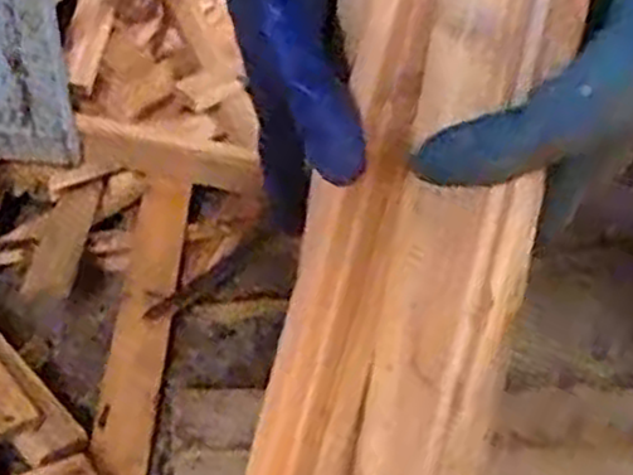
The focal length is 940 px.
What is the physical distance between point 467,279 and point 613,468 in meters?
0.44

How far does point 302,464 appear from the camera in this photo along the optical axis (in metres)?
0.53

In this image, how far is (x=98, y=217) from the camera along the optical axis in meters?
1.02

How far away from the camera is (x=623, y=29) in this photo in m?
0.39

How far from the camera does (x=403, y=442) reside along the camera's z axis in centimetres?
50.7

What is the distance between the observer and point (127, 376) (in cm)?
85.1

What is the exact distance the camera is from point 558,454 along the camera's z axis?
2.704 feet

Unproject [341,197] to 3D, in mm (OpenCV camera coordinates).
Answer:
(10, -19, 443)

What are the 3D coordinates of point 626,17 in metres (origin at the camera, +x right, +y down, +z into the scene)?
(0.120, -0.088, 0.392)

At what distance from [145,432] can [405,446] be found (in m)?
0.38

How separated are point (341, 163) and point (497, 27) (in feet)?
0.31

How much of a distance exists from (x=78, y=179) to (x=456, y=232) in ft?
2.09

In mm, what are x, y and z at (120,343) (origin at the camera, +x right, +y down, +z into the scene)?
(-184, 99, 874)

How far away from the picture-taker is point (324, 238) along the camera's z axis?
1.488 feet

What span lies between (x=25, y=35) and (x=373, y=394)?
0.56 m

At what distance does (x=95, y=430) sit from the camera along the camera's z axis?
804 mm

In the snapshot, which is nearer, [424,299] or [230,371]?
[424,299]

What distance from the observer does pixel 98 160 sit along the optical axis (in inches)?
39.30

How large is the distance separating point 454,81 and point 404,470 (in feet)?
0.69
